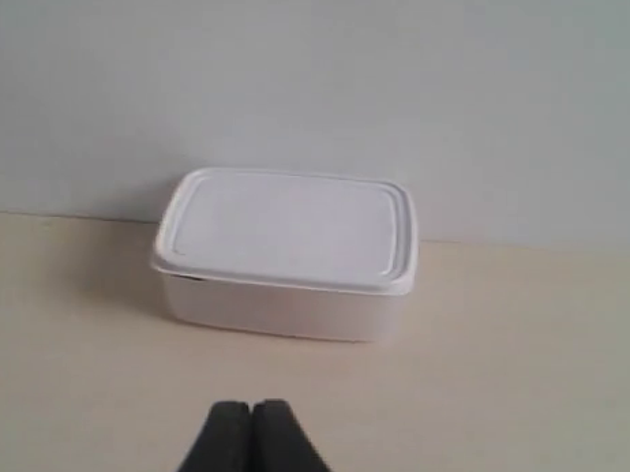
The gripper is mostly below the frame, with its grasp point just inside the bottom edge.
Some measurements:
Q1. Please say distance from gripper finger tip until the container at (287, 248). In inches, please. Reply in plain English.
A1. approx 14.9 inches

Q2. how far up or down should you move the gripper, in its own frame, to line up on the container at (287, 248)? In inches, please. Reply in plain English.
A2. You'd move 3.5 inches down.

